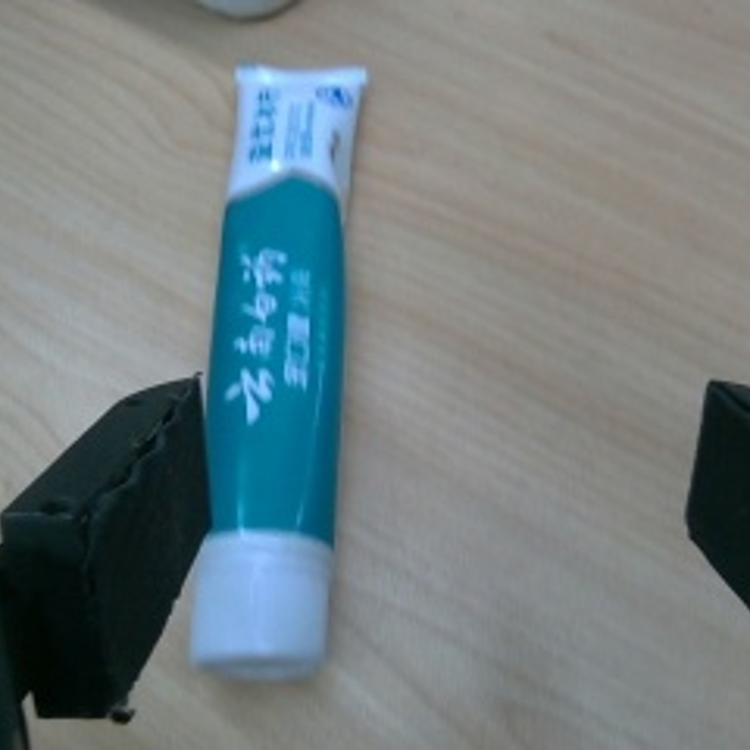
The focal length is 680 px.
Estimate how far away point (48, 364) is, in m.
0.18
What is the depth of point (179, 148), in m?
0.23
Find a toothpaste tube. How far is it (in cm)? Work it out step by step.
Pixel: (276, 329)
Opposite edges: (212, 367), (343, 376)
Apparent span = sqrt((343 - 212)^2 + (376 - 367)^2) = 131 px
Actual span: about 3.1 cm
Depth = focal length * actual span / apparent span = 680 * 3.1 / 131 = 16.1 cm
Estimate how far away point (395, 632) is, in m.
0.15
